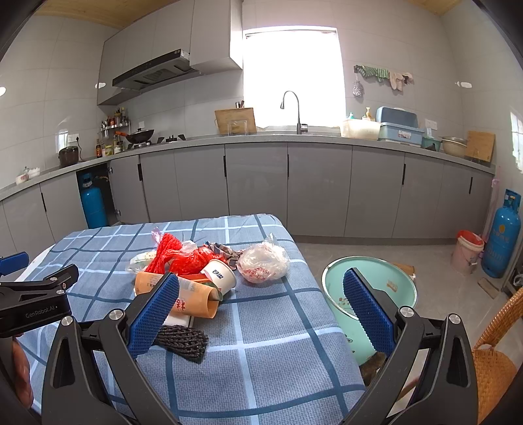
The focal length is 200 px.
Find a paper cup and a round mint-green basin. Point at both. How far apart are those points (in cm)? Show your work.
Paper cup: pixel (216, 270), depth ≈ 33.0 cm
Round mint-green basin: pixel (384, 276), depth ≈ 41.4 cm
Gap across the image ≈ 38.6 cm
Depth gap = 41.4 - 33.0 = 8.4 cm
Total distance = √(gap across the image² + depth gap²) = √(38.6² + 8.4²) = 39.5 cm
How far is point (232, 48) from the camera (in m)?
1.245
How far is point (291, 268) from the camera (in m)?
0.424
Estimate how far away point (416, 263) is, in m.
1.082
